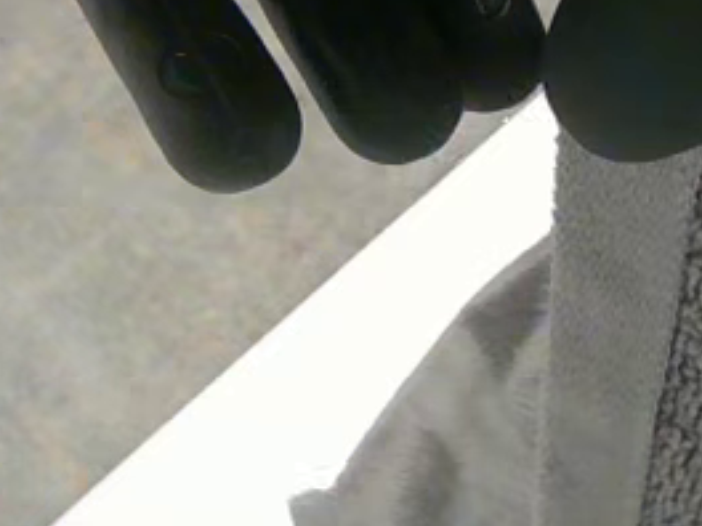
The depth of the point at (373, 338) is 602 mm.
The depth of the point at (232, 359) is 713 mm.
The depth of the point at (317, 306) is 683 mm.
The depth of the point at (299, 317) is 692 mm.
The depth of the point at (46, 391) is 704 mm.
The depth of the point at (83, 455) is 717 mm.
